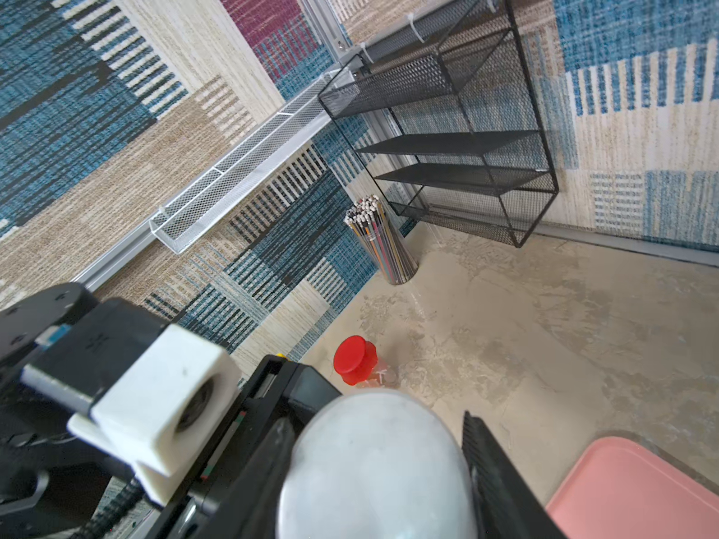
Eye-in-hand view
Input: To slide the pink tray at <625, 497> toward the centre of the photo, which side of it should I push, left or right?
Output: right
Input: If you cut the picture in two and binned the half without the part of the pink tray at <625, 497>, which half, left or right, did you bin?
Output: left
